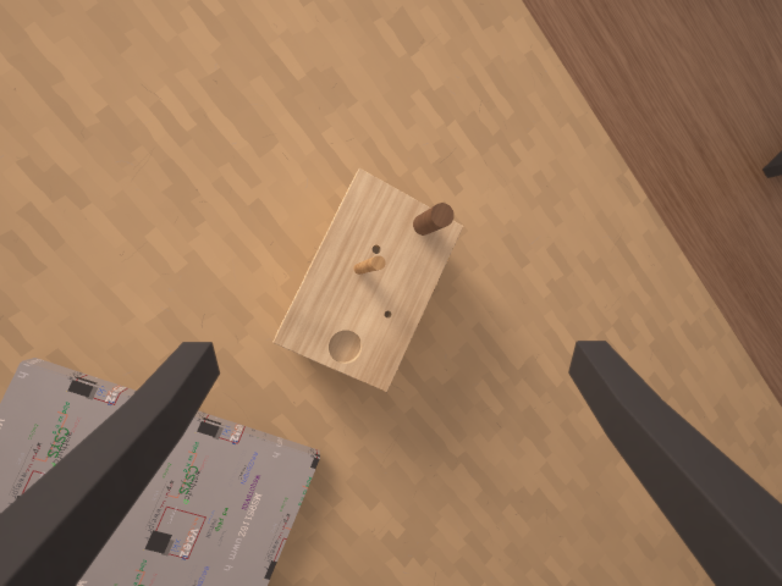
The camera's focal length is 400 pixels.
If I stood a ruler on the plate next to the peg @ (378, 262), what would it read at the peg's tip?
66 mm
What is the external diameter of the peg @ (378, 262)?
8 mm
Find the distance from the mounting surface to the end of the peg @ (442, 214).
39 mm
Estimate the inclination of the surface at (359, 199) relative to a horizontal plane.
0°
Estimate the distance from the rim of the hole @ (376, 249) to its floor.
7 mm
